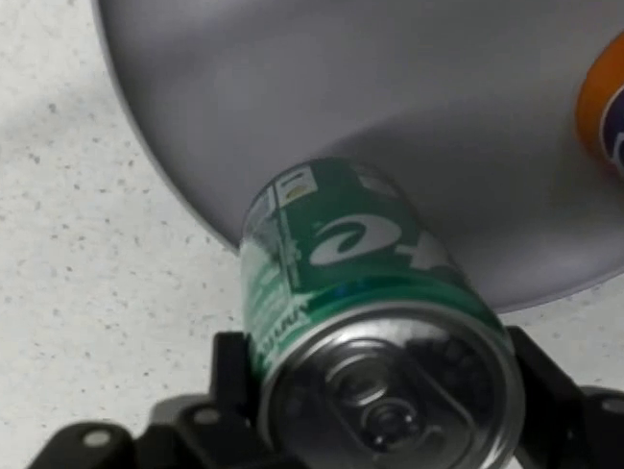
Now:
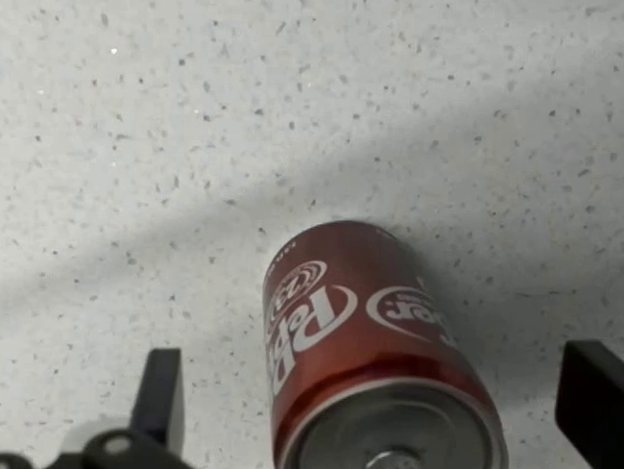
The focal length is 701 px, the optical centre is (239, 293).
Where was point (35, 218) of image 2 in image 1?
hidden
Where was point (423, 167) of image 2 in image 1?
hidden
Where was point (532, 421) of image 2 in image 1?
out of view
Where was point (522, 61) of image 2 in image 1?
hidden
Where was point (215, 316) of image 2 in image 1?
out of view
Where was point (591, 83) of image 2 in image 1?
hidden
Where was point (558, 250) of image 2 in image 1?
hidden
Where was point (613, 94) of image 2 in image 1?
hidden
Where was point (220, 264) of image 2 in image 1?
out of view
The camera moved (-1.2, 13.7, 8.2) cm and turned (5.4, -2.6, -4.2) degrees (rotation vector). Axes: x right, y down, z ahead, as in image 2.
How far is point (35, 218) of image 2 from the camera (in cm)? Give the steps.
Match in image 1: hidden, so can't triangulate
Depth ≈ 24.9 cm
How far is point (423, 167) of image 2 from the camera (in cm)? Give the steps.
Match in image 1: hidden, so can't triangulate
Depth ≈ 24.1 cm
